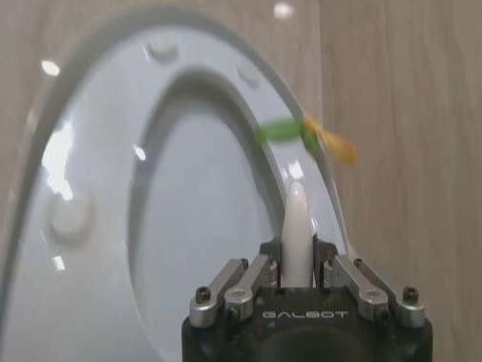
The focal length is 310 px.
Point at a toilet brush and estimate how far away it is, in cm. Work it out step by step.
Pixel: (296, 232)
Endpoints: (282, 233), (313, 235)
Span in the image = sqrt((313 - 282)^2 + (235 - 233)^2) = 31 px
True span ≈ 2.0 cm
Depth = focal length * true span / span in the image = 310 * 2.0 / 31 = 20.0 cm
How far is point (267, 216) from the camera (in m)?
0.461
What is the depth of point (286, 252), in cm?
18.9
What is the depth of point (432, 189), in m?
0.660
